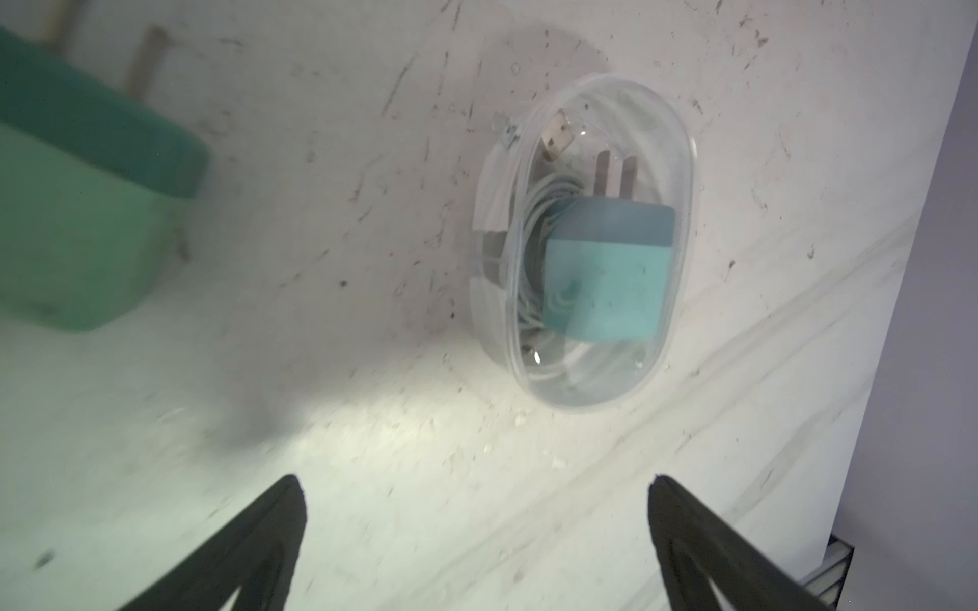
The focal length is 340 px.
- Horizontally speaking, is the green charger located at (79, 211) between the blue charger located at (608, 285) and the right edge of the image?
= no
- If the green charger located at (79, 211) and the blue charger located at (608, 285) swapped places, would the green charger located at (79, 211) look bigger to the camera afterward?
= no
- If the image were wrongly displayed as its mirror image, which way would one look from the green charger located at (79, 211) to find the blue charger located at (608, 285), right or left?
= left
